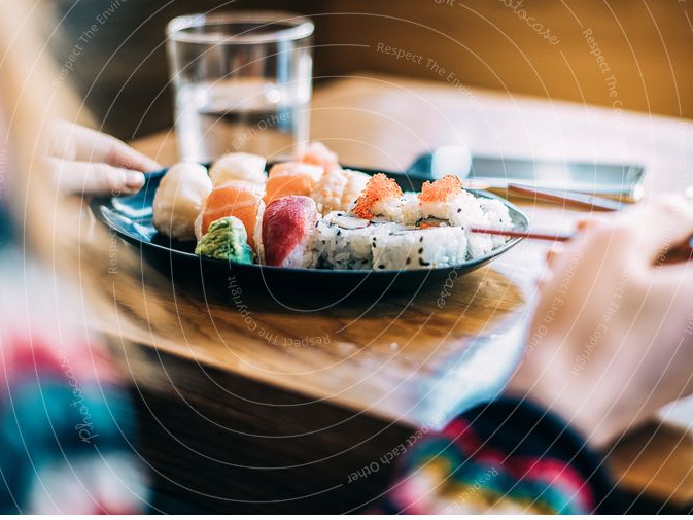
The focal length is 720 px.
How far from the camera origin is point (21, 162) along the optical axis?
1.58 feet

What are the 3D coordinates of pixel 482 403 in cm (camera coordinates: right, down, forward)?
(8, 8, 42)

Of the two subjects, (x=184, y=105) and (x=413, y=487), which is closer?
(x=413, y=487)

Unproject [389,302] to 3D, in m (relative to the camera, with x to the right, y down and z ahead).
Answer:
(0.03, 0.03, 0.46)

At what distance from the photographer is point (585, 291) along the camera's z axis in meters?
0.45

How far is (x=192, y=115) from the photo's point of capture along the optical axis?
0.72m

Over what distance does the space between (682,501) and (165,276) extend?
0.34 metres

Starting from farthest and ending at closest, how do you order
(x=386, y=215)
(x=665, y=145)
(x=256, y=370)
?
1. (x=665, y=145)
2. (x=386, y=215)
3. (x=256, y=370)

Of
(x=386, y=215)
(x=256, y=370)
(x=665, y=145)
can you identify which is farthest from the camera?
(x=665, y=145)

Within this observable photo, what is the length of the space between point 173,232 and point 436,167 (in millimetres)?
249

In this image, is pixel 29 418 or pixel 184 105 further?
pixel 184 105

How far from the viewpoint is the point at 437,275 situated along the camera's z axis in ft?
1.48

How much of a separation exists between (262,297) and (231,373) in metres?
0.07

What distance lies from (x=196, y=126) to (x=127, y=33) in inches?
7.1

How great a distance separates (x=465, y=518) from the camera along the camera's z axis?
447mm

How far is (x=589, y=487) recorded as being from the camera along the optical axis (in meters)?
0.43

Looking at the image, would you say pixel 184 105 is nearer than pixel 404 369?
No

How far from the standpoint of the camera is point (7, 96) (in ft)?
1.58

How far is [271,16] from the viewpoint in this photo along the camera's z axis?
759 millimetres

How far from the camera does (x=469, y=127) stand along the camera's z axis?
82cm

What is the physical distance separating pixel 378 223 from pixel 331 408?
13cm

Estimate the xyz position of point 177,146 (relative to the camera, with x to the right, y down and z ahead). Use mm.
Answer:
(-184, -123, 778)

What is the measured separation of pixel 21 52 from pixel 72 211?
0.38ft
